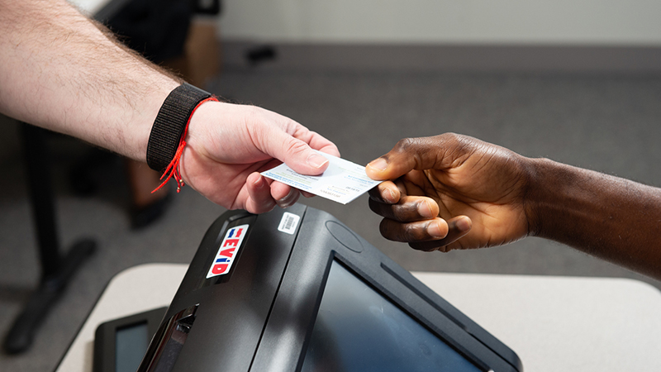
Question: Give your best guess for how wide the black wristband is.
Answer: 2.3 centimeters

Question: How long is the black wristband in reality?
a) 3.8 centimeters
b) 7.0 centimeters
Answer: b

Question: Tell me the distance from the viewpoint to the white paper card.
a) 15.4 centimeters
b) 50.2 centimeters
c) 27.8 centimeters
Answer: b

